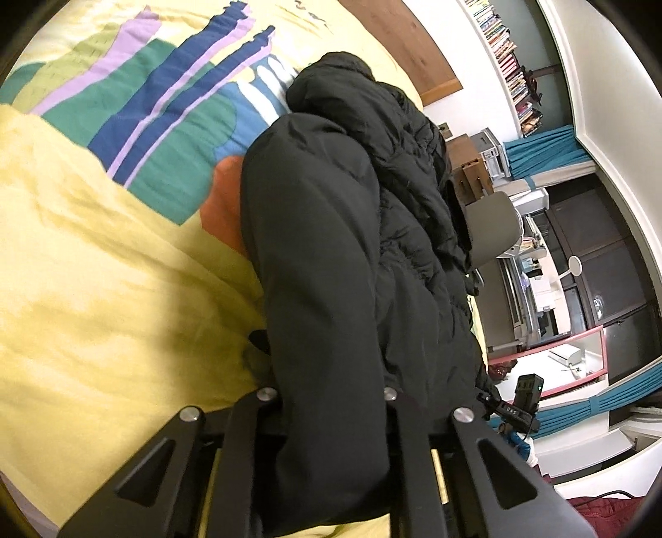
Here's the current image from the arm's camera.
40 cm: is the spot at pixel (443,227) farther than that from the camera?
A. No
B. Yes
A. No

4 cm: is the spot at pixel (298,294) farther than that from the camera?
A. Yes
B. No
A. Yes

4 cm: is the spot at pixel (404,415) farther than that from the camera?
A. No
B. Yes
B. Yes

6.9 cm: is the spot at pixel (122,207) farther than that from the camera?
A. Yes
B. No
A. Yes

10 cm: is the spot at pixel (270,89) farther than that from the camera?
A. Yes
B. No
A. Yes

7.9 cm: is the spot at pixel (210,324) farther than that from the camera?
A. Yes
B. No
A. Yes

